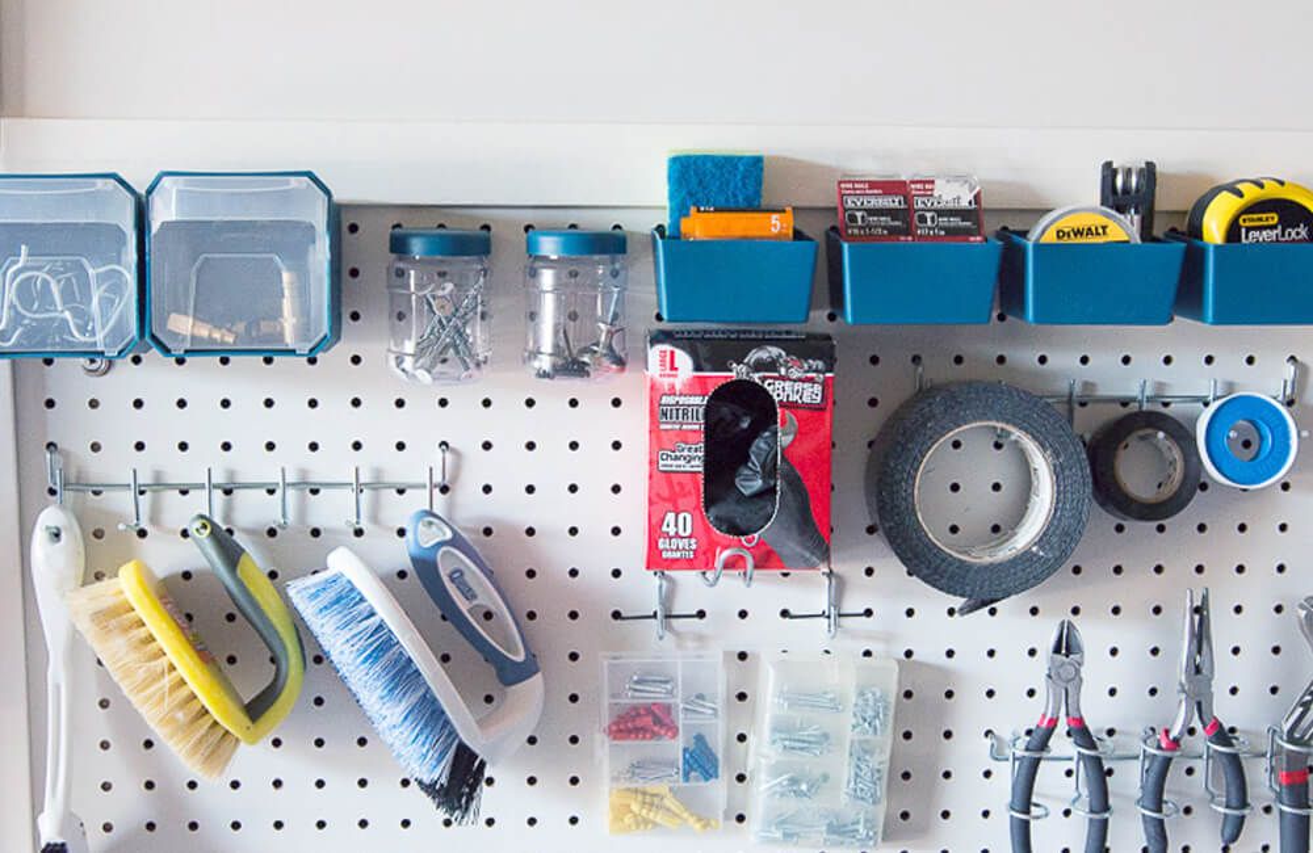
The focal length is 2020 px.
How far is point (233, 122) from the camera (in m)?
1.141
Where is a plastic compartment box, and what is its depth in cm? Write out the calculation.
Location: (1090, 281)
Opposite edges: (999, 280), (1178, 282)
Size in pixels = sqrt((1178 - 999)^2 + (282 - 280)^2) = 179 px
Real size: about 9.9 cm
Depth = focal length * real size / size in pixels = 2020 * 9.9 / 179 = 111.7 cm
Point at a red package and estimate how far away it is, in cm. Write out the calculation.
Location: (739, 450)
Opposite edges: (737, 568), (739, 332)
Size in pixels = sqrt((739 - 737)^2 + (568 - 332)^2) = 236 px
Real size: about 13.5 cm
Depth = focal length * real size / size in pixels = 2020 * 13.5 / 236 = 115.6 cm
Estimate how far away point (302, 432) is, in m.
1.180
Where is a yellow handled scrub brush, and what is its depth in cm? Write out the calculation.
Location: (184, 658)
Opposite edges: (118, 571), (265, 734)
Size in pixels = sqrt((265 - 118)^2 + (734 - 571)^2) = 219 px
Real size: about 12.3 cm
Depth = focal length * real size / size in pixels = 2020 * 12.3 / 219 = 113.5 cm
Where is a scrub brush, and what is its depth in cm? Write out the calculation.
Location: (414, 664)
Opposite edges: (345, 549), (477, 814)
Size in pixels = sqrt((477 - 345)^2 + (814 - 549)^2) = 296 px
Real size: about 16.7 cm
Depth = focal length * real size / size in pixels = 2020 * 16.7 / 296 = 114.0 cm
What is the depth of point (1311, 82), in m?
1.195
